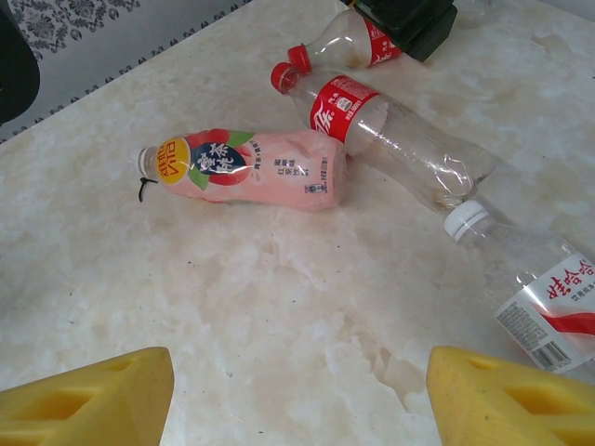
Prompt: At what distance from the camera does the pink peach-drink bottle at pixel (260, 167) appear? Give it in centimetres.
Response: Around 30.7 centimetres.

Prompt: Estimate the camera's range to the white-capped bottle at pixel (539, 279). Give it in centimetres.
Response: Around 22.0 centimetres.

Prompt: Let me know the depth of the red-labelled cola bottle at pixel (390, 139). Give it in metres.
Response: Around 0.316 metres.

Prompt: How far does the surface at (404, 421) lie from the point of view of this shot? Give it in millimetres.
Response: Around 249 millimetres.

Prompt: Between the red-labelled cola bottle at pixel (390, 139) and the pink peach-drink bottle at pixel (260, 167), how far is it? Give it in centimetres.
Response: Around 11.5 centimetres.

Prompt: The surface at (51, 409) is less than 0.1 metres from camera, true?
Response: Yes.

